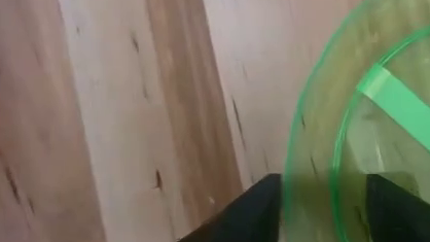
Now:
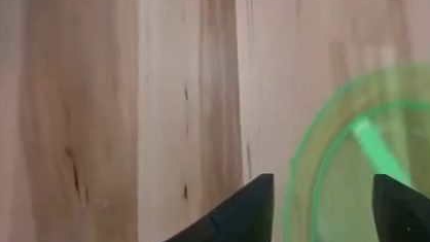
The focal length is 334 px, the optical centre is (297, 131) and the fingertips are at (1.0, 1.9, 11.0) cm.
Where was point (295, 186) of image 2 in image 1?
[306, 147]
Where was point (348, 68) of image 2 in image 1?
out of view
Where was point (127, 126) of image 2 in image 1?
[63, 102]
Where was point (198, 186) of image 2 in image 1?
[173, 167]
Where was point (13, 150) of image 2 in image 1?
out of view
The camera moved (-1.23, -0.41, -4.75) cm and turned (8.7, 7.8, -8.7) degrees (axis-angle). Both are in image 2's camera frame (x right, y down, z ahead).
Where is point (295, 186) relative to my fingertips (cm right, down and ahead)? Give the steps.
Same point in image 1: (306, 147)
Lens distortion: small
Without the rotation = (306, 147) rotated by (-8.7, -7.8, 8.7) degrees = (254, 196)
Disparity in x = 254 - 295 = -41 px
Pixels from centre = 254 - 297 = -43 px
Depth = (focal length × move right - pixels from centre × move ahead) / disparity = (334 × (-1.23) - (-43) × (-4.75)) / (-41) = (-410.82 - 204.25) / (-41) = -615.07 / (-41) = 15.0 cm
Right of the camera = (x - centre x) × depth / focal length = (295 - 297) × 15.0 / 334 = -0.1 cm
Down from the camera = (y - centre y) × depth / focal length = (186 - 131) × 15.0 / 334 = 2.5 cm
Offset = (right, down, depth) - fingertips = (-0.1, 2.5, 15.0) - (1.0, 1.9, 11.0) = (-1.1, 0.6, 4.0) cm
Between the fingers? no
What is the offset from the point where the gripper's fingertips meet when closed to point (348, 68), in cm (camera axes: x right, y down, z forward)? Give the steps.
Same point in image 1: out of view, so can't triangulate
Depth by eye ≈ 17.6 cm
Right of the camera = (x - centre x) × depth / focal length = (348 - 297) × 17.6 / 334 = 2.7 cm
Down from the camera = (y - centre y) × depth / focal length = (68 - 131) × 17.6 / 334 = -3.3 cm
Offset = (right, down, depth) - fingertips = (2.7, -3.3, 17.6) - (1.0, 1.9, 11.0) = (1.7, -5.2, 6.6) cm
Between the fingers? no
